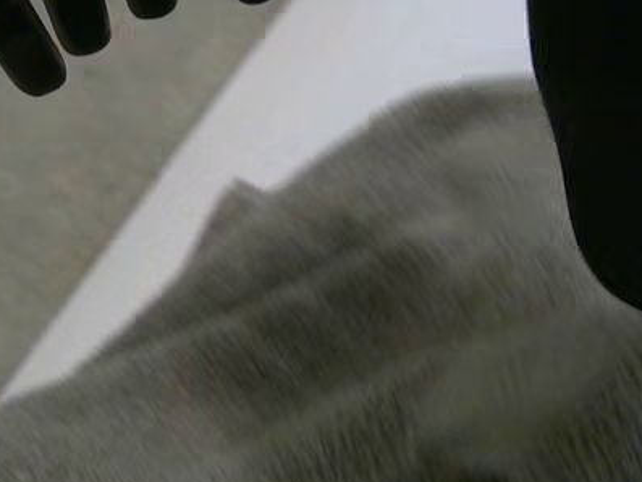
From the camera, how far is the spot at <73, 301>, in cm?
It's 52.5 cm away.
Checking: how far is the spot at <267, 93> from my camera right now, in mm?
Looks like 502 mm.
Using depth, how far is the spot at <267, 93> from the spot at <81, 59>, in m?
Roughly 0.159 m.
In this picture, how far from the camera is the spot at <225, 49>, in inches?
Roughly 22.7 in from the viewpoint.
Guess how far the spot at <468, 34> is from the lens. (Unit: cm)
Roughly 36.1 cm.
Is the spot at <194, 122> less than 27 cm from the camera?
no
